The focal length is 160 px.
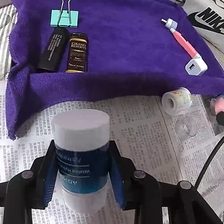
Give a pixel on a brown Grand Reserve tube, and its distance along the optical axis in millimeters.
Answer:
(78, 52), 179 millimeters

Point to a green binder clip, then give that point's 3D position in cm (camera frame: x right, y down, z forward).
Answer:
(64, 16), at (-6.6, -14.5, 19.8)

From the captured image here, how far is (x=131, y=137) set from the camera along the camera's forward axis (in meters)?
0.17

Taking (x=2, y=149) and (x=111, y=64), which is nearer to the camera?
(x=2, y=149)

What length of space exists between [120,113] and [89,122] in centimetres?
8.7

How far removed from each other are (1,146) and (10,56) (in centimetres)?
12.2

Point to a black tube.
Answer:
(51, 49)

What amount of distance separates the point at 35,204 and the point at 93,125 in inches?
2.21

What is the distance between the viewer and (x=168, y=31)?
0.941ft

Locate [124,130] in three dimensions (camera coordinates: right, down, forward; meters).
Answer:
(0.014, 0.020, 0.172)

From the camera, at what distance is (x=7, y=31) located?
182 mm

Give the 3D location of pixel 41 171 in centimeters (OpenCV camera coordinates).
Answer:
(-3.8, 3.4, 7.7)

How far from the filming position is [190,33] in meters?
0.28

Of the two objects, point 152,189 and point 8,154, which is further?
point 8,154

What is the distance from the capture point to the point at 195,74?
9.11 inches

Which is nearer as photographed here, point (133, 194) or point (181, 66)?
point (133, 194)

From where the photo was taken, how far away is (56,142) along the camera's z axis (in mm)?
96

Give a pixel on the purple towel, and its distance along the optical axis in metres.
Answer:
[123,49], 0.217 metres

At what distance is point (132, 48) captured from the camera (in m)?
0.23

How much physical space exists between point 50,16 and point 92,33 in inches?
3.10

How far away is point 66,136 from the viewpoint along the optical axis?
0.293 feet
